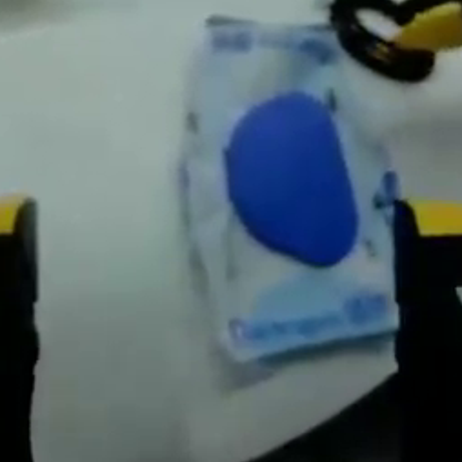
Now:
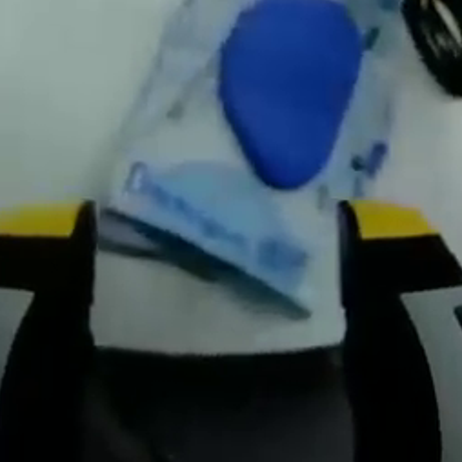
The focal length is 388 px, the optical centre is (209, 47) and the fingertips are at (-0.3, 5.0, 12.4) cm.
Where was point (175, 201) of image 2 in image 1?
[272, 328]
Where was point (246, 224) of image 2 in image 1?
[328, 304]
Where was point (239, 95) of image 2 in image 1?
[265, 223]
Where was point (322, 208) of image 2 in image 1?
[375, 255]
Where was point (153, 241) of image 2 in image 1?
[275, 363]
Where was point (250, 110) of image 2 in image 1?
[280, 226]
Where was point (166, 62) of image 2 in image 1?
[199, 238]
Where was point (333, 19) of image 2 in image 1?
[296, 104]
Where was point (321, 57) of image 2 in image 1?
[304, 144]
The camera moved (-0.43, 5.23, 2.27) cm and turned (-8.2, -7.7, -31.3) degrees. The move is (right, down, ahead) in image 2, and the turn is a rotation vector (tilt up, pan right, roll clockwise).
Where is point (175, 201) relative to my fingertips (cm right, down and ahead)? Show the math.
Match in image 1: (272, 328)
Lens distortion: too large to triangulate
Depth ≈ 13.6 cm
Right of the camera ≈ -1.3 cm
Down from the camera ≈ 5.7 cm
From the fingertips = (right, down, depth) - fingertips = (-1.3, 5.7, 13.6) - (-0.3, 5.0, 12.4) = (-1.0, 0.7, 1.2) cm
Between the fingers? maybe
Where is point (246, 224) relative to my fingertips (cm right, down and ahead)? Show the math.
Match in image 1: (328, 304)
Lens distortion: too large to triangulate
Depth ≈ 14.7 cm
Right of the camera ≈ 1.5 cm
Down from the camera ≈ 7.3 cm
From the fingertips = (right, down, depth) - fingertips = (1.5, 7.3, 14.7) - (-0.3, 5.0, 12.4) = (1.8, 2.3, 2.3) cm
Between the fingers? no
